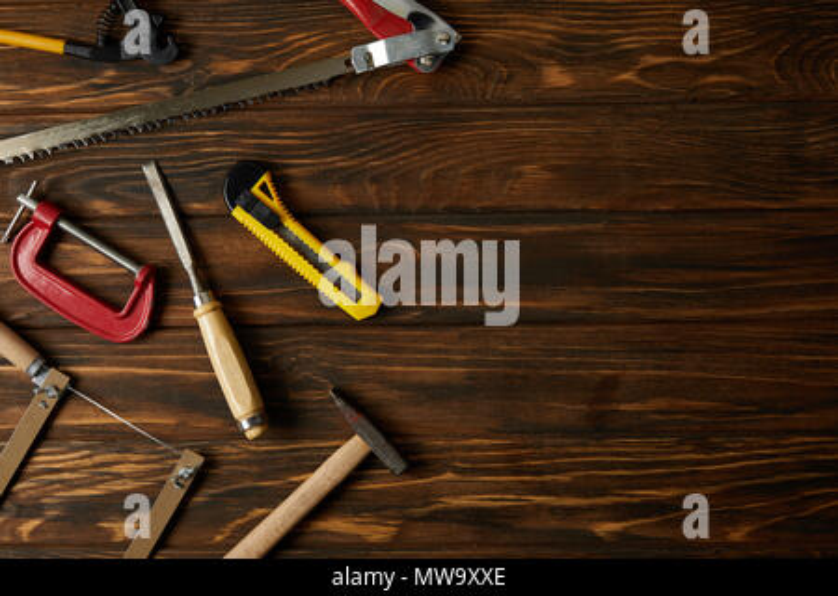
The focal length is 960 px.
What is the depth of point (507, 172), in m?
0.84
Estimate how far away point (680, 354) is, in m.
0.84
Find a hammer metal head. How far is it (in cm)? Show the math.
Location: (369, 434)
Edge pixels: (332, 390), (403, 470)
Size in pixels = sqrt((403 - 332)^2 + (470 - 390)^2) = 107 px
Real size ≈ 9.3 cm
Distance = focal length * real size / size in pixels = 960 * 9.3 / 107 = 83.4 cm
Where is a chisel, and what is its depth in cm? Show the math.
Location: (213, 325)
Edge pixels: (149, 162), (257, 436)
Size in pixels = sqrt((257 - 149)^2 + (436 - 162)^2) = 295 px
Real size ≈ 25.2 cm
Distance = focal length * real size / size in pixels = 960 * 25.2 / 295 = 82.0 cm
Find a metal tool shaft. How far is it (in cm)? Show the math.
Location: (86, 239)
Edge pixels: (19, 196), (140, 270)
Size in pixels = sqrt((140 - 19)^2 + (270 - 196)^2) = 142 px
Real size ≈ 12.4 cm
Distance = focal length * real size / size in pixels = 960 * 12.4 / 142 = 83.8 cm
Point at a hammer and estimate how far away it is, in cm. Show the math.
Location: (321, 483)
Edge pixels: (224, 557), (377, 429)
Size in pixels = sqrt((377 - 224)^2 + (557 - 429)^2) = 199 px
Real size ≈ 17.4 cm
Distance = focal length * real size / size in pixels = 960 * 17.4 / 199 = 83.9 cm
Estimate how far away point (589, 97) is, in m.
0.84
